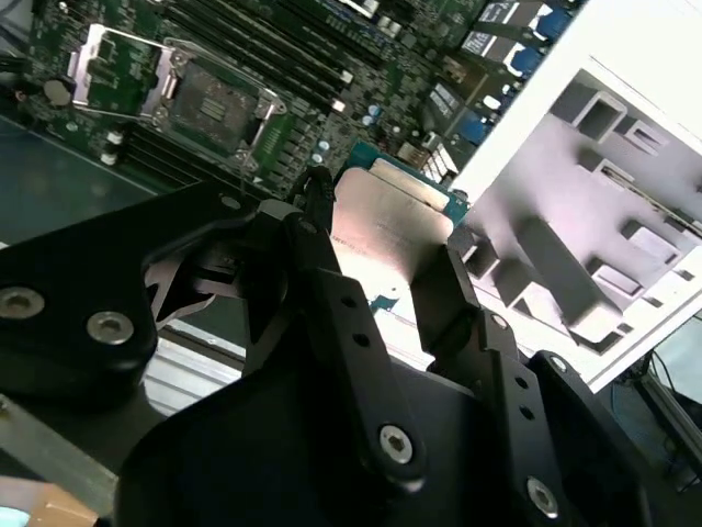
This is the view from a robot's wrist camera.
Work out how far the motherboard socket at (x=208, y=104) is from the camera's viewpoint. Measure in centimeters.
Around 34.9 cm.
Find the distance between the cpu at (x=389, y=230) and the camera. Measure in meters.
Around 0.153 m.
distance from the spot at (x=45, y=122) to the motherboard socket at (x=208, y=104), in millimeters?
Around 143 mm.
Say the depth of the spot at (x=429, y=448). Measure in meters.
Around 0.074 m.
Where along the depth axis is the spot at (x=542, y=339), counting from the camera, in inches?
Around 19.3 in.
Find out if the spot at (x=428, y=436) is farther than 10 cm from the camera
No.
